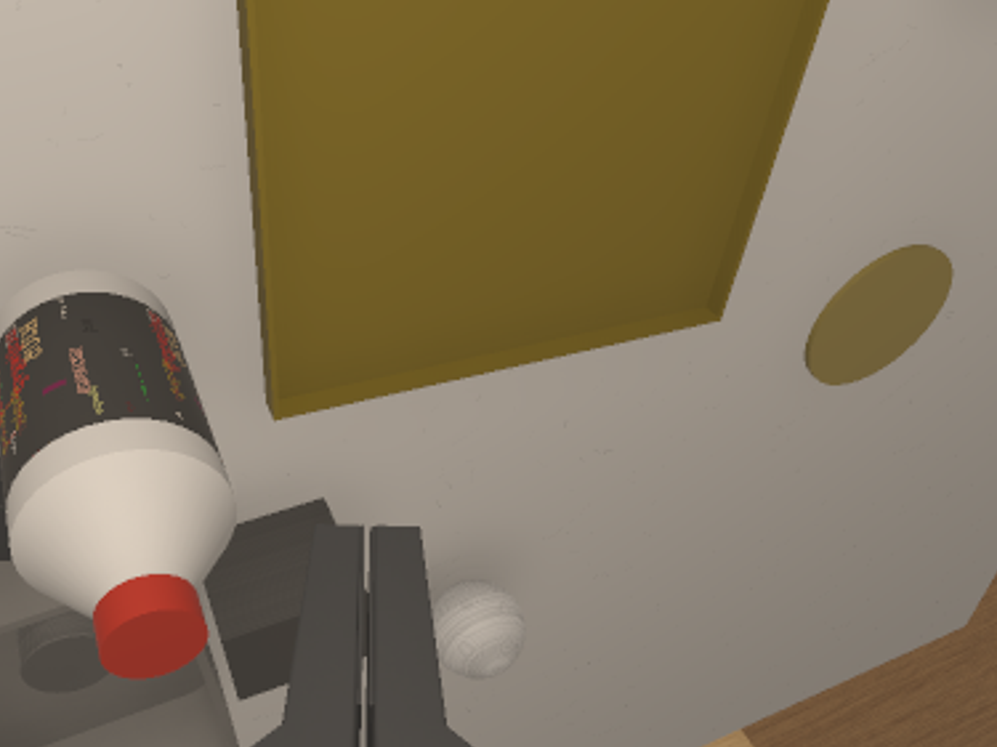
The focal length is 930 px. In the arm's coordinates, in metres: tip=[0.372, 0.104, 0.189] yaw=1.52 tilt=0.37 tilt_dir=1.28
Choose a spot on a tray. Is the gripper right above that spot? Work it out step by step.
Tray: pixel (519, 94)
Going straight down, the gripper lands at: (128, 62)
Error right in the image ≈ 0.141 m
Error up in the image ≈ -0.026 m
Image right, in the arm's axes = (cos(yaw), sin(yaw)) = (cos(1.52), sin(1.52)) = (0.051, 0.999)
Image up, in the arm's axes = (-sin(yaw), cos(yaw)) = (-0.999, 0.051)
Move = error right × image right + error up × image up = 0.141 × (0.051, 0.999) + (-0.026) × (-0.999, 0.051) = (0.033, 0.140) m
Goal = tip + move = (0.372, 0.104) + (0.033, 0.140) = (0.405, 0.244) m
Distance to move = √(0.033² + 0.140²) = 0.144 m
Lined up (within 0.02 m)? 0.144 ≥ 0.02, so no
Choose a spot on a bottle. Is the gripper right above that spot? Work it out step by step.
Bottle: pixel (107, 466)
Going straight down, the gripper lands at: (128, 62)
Error right in the image ≈ -0.034 m
Error up in the image ≈ -0.073 m
Image right, in the arm's axes = (cos(yaw), sin(yaw)) = (cos(1.52), sin(1.52)) = (0.051, 0.999)
Image up, in the arm's axes = (-sin(yaw), cos(yaw)) = (-0.999, 0.051)
Move = error right × image right + error up × image up = -0.034 × (0.051, 0.999) + (-0.073) × (-0.999, 0.051) = (0.071, -0.038) m
Goal = tip + move = (0.372, 0.104) + (0.071, -0.038) = (0.443, 0.066) m
Distance to move = √(0.071² + (-0.038)²) = 0.081 m
Lined up (within 0.02 m)? 0.081 ≥ 0.02, so no
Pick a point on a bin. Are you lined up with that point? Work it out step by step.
Bin: pixel (11, 729)
Going straight down, the gripper lands at: (128, 62)
Error right in the image ≈ -0.112 m
Error up in the image ≈ -0.335 m
Image right, in the arm's axes = (cos(yaw), sin(yaw)) = (cos(1.52), sin(1.52)) = (0.051, 0.999)
Image up, in the arm's axes = (-sin(yaw), cos(yaw)) = (-0.999, 0.051)
Move = error right × image right + error up × image up = -0.112 × (0.051, 0.999) + (-0.335) × (-0.999, 0.051) = (0.329, -0.129) m
Goal = tip + move = (0.372, 0.104) + (0.329, -0.129) = (0.701, -0.025) m
Distance to move = √(0.329² + (-0.129)²) = 0.353 m
Lined up (within 0.02 m)? 0.353 ≥ 0.02, so no
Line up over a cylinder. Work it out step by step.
Cylinder: pixel (59, 652)
Going straight down, the gripper lands at: (128, 62)
Error right in the image ≈ -0.074 m
Error up in the image ≈ -0.252 m
Image right, in the arm's axes = (cos(yaw), sin(yaw)) = (cos(1.52), sin(1.52)) = (0.051, 0.999)
Image up, in the arm's axes = (-sin(yaw), cos(yaw)) = (-0.999, 0.051)
Move = error right × image right + error up × image up = -0.074 × (0.051, 0.999) + (-0.252) × (-0.999, 0.051) = (0.248, -0.087) m
Goal = tip + move = (0.372, 0.104) + (0.248, -0.087) = (0.620, 0.017) m
Distance to move = √(0.248² + (-0.087)²) = 0.263 m
Lined up before the move (within 0.02 m)? 0.263 ≥ 0.02, so no
